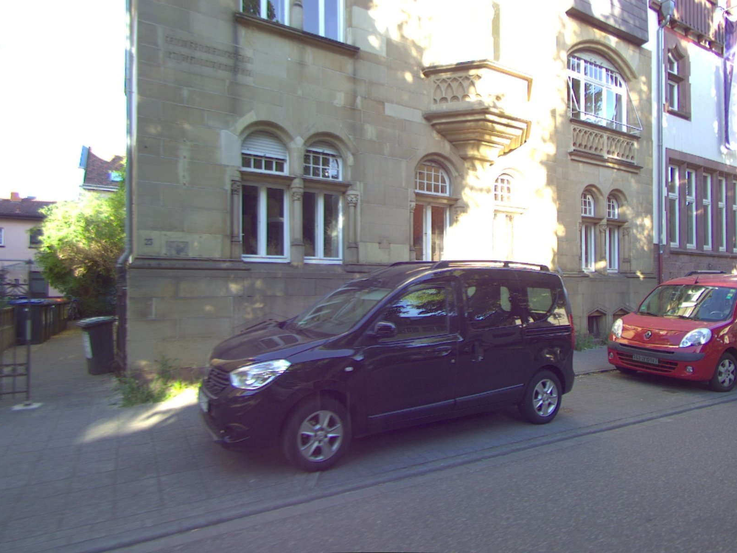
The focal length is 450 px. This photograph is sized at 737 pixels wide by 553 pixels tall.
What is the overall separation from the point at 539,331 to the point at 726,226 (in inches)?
555

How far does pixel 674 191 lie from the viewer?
13.5 metres

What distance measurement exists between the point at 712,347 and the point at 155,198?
854cm

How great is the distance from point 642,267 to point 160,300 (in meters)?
12.0

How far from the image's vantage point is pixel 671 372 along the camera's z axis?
22.7 ft

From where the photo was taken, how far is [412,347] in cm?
429

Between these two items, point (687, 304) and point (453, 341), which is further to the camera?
point (687, 304)

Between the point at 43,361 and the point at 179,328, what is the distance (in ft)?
14.9

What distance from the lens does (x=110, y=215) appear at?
1491cm

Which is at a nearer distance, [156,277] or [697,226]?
[156,277]

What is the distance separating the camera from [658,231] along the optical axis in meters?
12.6

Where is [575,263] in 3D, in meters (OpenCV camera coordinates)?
(5.06, -0.31, 10.93)

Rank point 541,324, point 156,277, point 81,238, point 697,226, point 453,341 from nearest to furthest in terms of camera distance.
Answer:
point 453,341 → point 541,324 → point 156,277 → point 697,226 → point 81,238

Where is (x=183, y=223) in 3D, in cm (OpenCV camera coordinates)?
(-261, -71, 651)

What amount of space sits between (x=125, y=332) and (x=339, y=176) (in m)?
4.06

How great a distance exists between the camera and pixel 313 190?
7.78 meters

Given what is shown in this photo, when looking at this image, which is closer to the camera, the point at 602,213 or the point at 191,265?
the point at 191,265

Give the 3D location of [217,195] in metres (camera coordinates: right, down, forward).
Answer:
(-2.20, -1.15, 6.74)

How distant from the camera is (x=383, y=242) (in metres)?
8.08

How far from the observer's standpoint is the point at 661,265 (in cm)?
1279

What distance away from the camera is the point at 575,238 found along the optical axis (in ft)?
36.1

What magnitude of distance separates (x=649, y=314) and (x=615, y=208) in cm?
528

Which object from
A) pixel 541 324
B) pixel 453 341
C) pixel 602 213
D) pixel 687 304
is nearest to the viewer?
pixel 453 341
